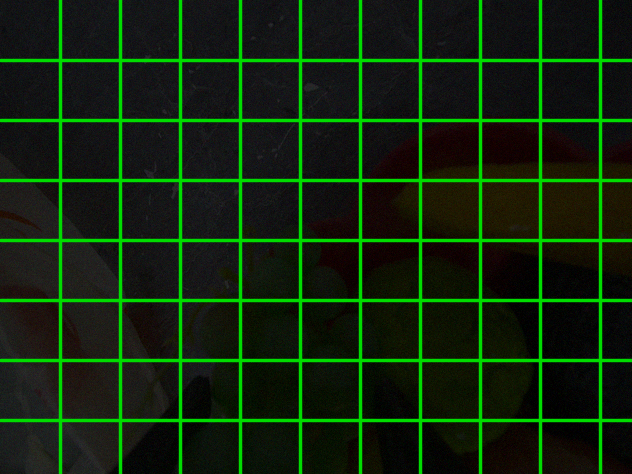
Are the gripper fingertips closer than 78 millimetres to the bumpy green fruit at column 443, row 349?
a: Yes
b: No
a: Yes
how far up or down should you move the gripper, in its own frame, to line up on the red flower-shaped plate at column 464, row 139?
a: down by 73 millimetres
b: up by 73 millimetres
b: up by 73 millimetres
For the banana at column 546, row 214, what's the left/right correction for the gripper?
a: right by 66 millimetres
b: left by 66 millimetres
a: right by 66 millimetres
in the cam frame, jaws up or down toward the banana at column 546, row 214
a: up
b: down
a: up
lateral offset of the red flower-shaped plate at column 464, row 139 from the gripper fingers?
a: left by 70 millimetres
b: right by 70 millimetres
b: right by 70 millimetres
